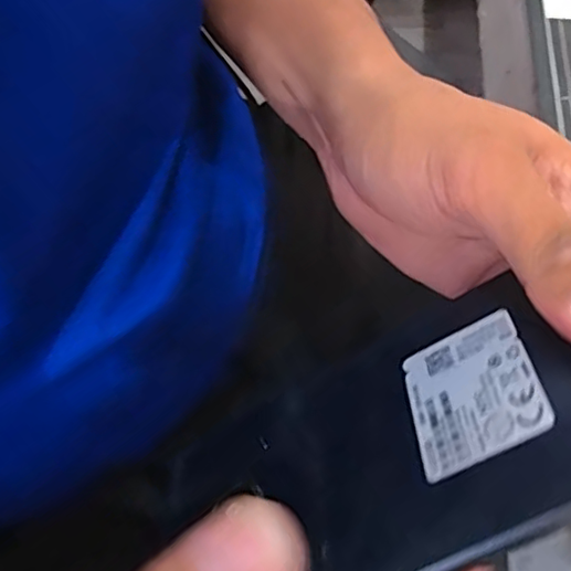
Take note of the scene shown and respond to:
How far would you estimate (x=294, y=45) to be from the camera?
0.26m

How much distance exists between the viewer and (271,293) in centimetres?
41.7

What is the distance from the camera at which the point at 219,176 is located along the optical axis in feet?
1.22

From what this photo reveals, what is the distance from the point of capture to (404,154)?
182mm

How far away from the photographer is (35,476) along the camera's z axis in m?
0.34

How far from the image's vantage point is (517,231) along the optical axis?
0.534 feet

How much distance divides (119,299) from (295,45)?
0.14 meters

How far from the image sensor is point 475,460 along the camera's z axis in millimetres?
159

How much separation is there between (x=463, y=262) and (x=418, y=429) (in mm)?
77

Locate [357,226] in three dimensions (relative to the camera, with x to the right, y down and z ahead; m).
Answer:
(0.028, -0.023, 0.243)

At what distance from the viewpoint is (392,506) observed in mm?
166

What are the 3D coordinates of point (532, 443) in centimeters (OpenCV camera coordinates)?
(6.0, 3.7, 15.2)

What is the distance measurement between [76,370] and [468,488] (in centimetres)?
20.0

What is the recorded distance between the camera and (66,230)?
27.1 cm

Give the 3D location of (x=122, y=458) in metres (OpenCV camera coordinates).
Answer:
(-0.088, 0.094, 0.394)
